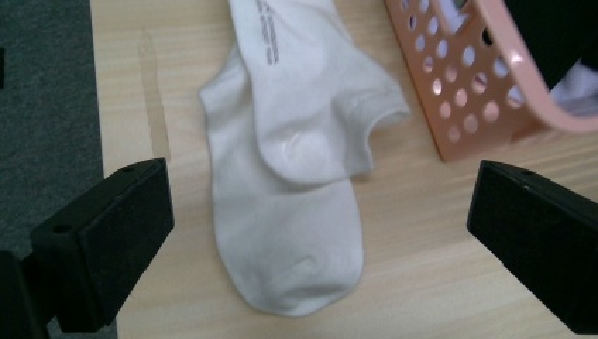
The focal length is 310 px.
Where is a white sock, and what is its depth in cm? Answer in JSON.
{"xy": [326, 93], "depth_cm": 19.8}
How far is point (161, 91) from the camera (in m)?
0.18
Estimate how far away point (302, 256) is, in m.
0.17
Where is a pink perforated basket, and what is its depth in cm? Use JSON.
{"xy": [491, 109], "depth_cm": 14.5}
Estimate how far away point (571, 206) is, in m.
0.06
